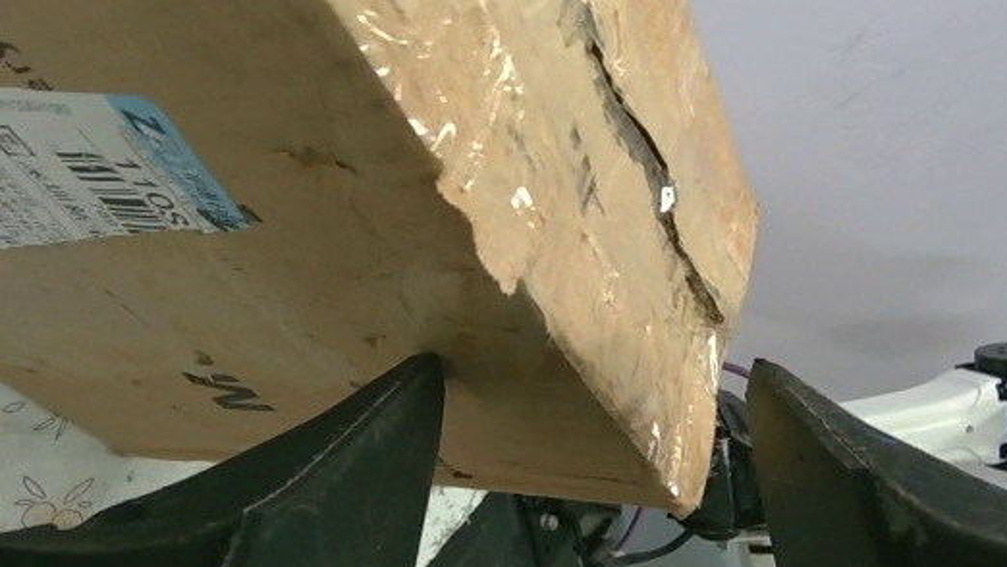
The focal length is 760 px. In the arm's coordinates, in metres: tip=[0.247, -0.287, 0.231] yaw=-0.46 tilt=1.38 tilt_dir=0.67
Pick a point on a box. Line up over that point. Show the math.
Box: pixel (406, 27)
Going straight down, the gripper lands at: (270, 388)
Error right in the picture ≈ -0.069 m (measured in the arm's xy plane; from this camera angle, the point appears right of the landing spot)
Error up in the picture ≈ 0.037 m
Picture right, in the arm's axes = (cos(yaw), sin(yaw)) = (cos(-0.46), sin(-0.46)) = (0.896, -0.444)
Picture up, in the arm's axes = (-sin(yaw), cos(yaw)) = (0.444, 0.896)
Move = error right · picture right + error up · picture up = -0.069 · (0.896, -0.444) + 0.037 · (0.444, 0.896) = (-0.045, 0.064) m
Target = tip + move = (0.247, -0.287) + (-0.045, 0.064) = (0.202, -0.223) m
Length of the move = √((-0.045)² + 0.064²) = 0.078 m
Lined up already (within 0.02 m)? 0.078 ≥ 0.02, so no
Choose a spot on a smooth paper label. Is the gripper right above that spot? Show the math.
Smooth paper label: pixel (97, 166)
Going straight down, the gripper lands at: (270, 388)
Error right in the picture ≈ -0.068 m
Error up in the picture ≈ 0.029 m
Picture right, in the arm's axes = (cos(yaw), sin(yaw)) = (cos(-0.46), sin(-0.46)) = (0.896, -0.444)
Picture up, in the arm's axes = (-sin(yaw), cos(yaw)) = (0.444, 0.896)
Move = error right · picture right + error up · picture up = -0.068 · (0.896, -0.444) + 0.029 · (0.444, 0.896) = (-0.048, 0.056) m
Target = tip + move = (0.247, -0.287) + (-0.048, 0.056) = (0.199, -0.231) m
Length of the move = √((-0.048)² + 0.056²) = 0.074 m
Lined up (within 0.02 m)? 0.074 ≥ 0.02, so no
